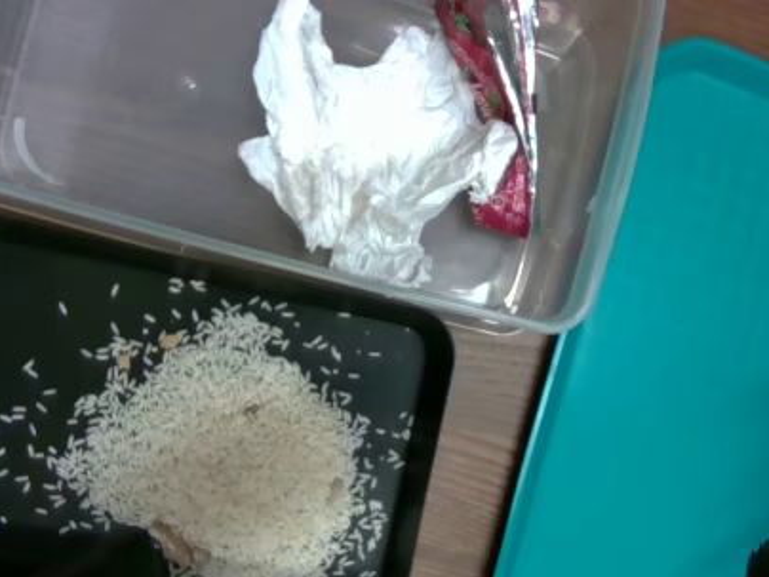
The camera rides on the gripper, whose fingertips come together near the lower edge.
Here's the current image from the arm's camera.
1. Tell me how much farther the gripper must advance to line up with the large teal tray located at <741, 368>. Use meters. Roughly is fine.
0.28 m.
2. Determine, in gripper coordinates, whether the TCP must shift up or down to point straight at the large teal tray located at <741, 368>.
Shift down.
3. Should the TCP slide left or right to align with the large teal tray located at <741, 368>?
That's right.
